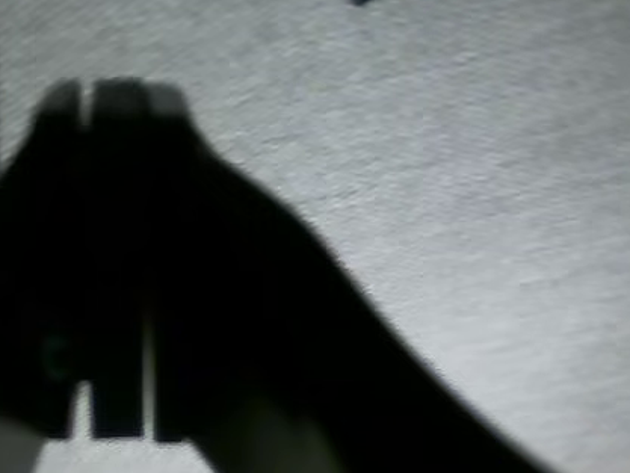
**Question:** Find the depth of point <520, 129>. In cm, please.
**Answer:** approximately 73.3 cm

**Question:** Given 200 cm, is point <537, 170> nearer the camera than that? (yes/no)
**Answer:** yes

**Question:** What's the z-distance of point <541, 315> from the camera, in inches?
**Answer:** approximately 34.1 in

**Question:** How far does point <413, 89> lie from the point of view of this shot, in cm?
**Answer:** approximately 67.9 cm

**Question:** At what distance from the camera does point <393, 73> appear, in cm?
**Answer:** approximately 66.5 cm

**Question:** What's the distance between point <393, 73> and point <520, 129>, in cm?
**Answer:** approximately 13.2 cm

